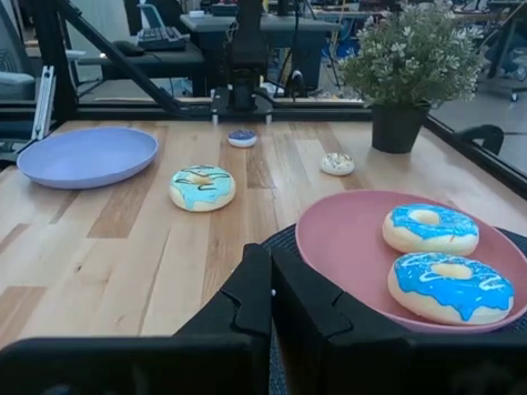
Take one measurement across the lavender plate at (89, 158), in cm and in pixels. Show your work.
Real size ≈ 18.6 cm
Edges: (18, 167), (157, 150)
Size in the image = √((157 − 18)² + (167 − 150)²) = 140 px
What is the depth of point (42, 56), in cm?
66.5
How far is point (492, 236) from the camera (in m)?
0.338
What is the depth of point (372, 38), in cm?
51.0
